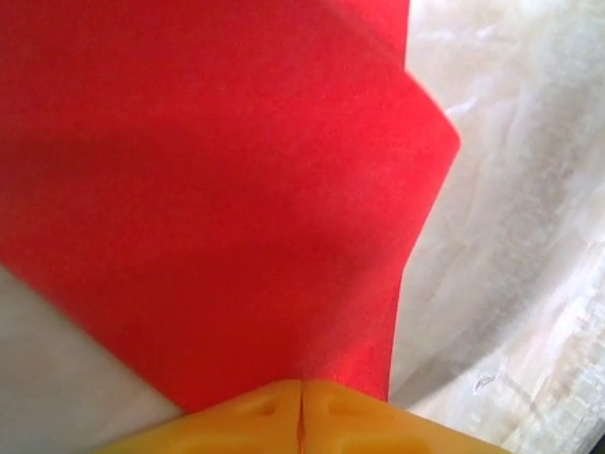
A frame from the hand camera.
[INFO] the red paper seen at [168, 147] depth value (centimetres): 5.9
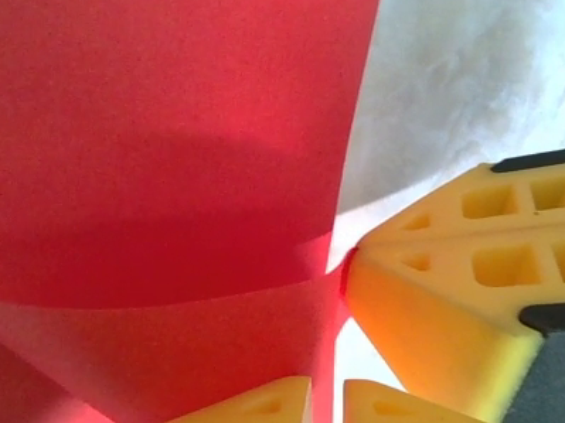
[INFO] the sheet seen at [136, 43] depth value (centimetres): 7.7
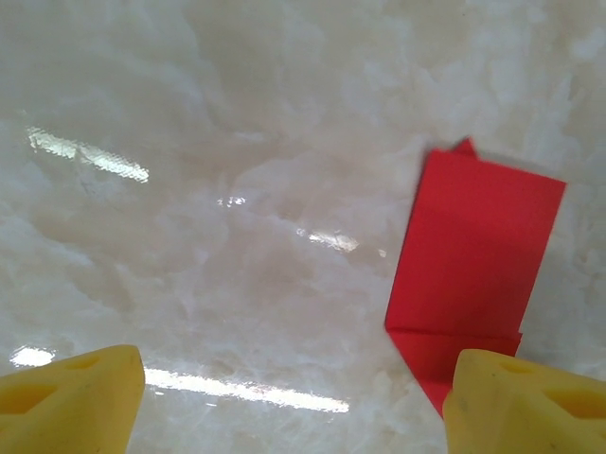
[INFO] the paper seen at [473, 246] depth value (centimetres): 20.5
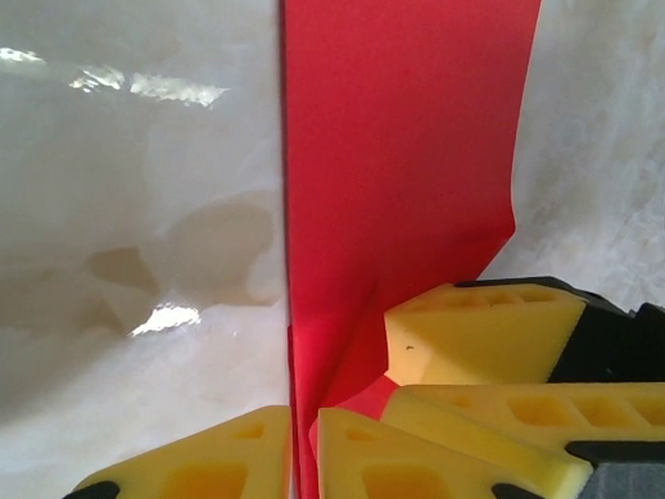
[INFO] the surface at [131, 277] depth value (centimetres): 9.2
